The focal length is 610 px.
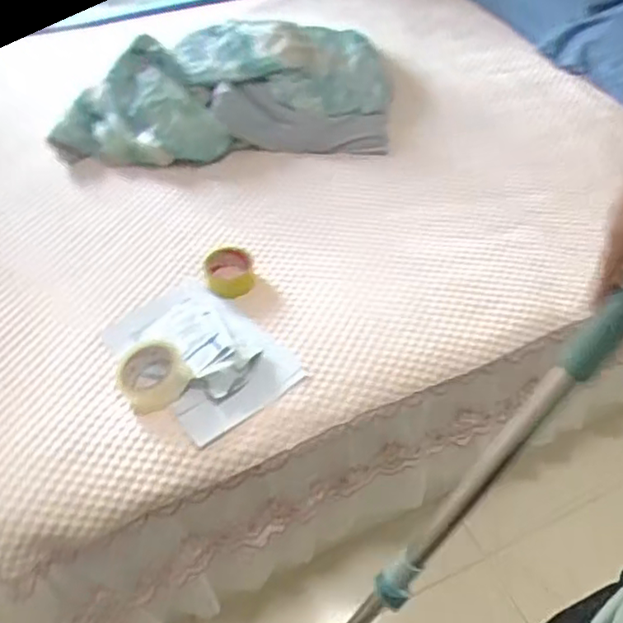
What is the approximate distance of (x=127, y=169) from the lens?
128.1 cm

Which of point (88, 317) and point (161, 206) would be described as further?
point (161, 206)

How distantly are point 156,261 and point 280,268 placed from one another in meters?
0.230

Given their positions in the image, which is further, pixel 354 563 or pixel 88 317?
pixel 354 563

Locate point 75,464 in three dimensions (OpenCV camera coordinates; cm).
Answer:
(-33.8, 21.9, 87.8)

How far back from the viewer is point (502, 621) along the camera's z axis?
1277 millimetres

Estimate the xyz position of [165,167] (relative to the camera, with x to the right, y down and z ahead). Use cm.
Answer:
(-30.5, -29.9, 127.8)

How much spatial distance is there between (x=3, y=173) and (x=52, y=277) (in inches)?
28.32

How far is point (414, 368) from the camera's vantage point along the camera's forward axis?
103.4cm

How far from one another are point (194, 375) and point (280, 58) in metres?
0.722

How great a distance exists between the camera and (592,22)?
1467mm

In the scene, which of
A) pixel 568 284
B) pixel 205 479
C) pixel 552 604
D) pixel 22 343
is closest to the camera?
pixel 205 479

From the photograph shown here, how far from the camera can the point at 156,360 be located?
98.8 centimetres

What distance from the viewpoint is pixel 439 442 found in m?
1.130

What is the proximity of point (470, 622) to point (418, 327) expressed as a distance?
26.01 inches

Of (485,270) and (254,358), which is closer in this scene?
(254,358)

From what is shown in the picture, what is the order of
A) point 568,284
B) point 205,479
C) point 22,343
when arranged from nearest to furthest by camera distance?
point 205,479 < point 22,343 < point 568,284

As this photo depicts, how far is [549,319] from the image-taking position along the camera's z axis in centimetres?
111.0

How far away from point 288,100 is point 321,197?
242 mm

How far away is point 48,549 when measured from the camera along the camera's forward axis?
83.7 centimetres

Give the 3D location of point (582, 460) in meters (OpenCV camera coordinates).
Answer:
(0.616, 0.338, 1.396)

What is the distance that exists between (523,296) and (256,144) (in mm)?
637

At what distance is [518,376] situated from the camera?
1110 mm
